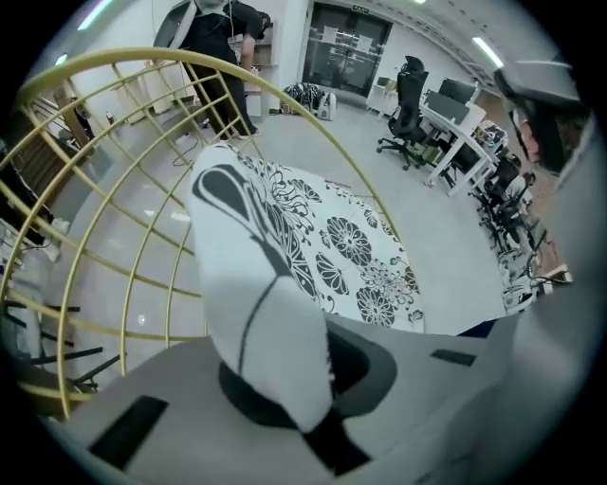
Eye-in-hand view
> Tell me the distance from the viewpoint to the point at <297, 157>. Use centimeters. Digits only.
109.8
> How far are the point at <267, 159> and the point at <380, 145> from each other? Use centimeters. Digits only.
154.5
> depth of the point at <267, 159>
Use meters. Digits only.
1.037
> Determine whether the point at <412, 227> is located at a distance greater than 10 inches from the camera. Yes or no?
yes
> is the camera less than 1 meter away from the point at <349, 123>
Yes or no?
no
